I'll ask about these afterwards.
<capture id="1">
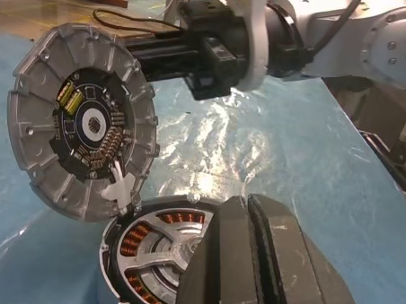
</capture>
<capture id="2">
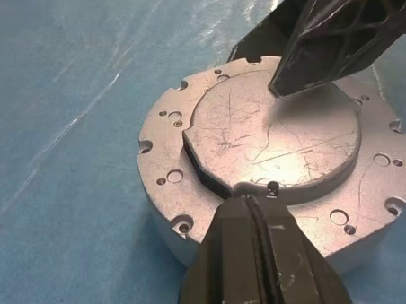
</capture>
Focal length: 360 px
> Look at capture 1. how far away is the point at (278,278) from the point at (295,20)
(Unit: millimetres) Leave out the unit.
209
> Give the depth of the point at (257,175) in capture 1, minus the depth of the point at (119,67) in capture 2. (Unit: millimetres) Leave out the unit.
81
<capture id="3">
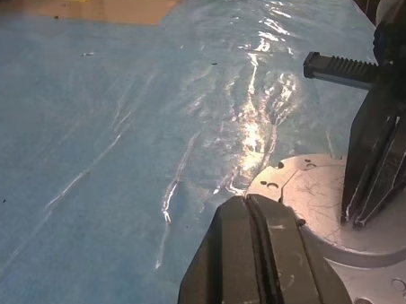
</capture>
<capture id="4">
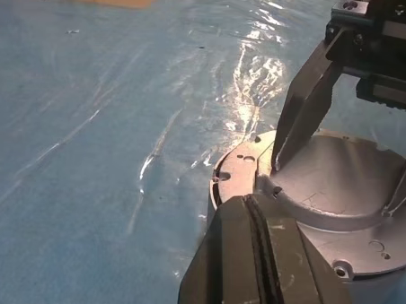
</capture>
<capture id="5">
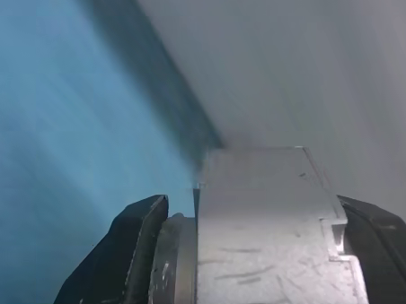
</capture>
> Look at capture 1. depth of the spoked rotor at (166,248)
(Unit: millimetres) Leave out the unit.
172
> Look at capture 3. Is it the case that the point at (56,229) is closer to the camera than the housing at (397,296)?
no
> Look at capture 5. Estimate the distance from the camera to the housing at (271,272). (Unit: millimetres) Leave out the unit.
61
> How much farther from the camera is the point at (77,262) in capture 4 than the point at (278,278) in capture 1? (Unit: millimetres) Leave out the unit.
94
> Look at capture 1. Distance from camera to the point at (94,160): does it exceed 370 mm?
no
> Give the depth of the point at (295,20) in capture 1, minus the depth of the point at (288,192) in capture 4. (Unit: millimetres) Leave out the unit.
95
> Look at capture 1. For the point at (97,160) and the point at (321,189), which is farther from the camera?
point at (321,189)
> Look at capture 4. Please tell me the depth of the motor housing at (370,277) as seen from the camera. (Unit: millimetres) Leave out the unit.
117
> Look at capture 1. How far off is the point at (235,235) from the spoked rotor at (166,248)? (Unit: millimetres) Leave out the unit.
104
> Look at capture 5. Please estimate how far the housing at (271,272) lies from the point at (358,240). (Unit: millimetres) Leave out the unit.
23
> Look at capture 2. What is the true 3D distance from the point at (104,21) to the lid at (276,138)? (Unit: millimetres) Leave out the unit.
240
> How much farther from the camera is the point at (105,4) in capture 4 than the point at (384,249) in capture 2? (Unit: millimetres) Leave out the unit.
394
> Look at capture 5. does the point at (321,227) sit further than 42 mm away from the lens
yes
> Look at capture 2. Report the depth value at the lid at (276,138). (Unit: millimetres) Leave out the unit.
115
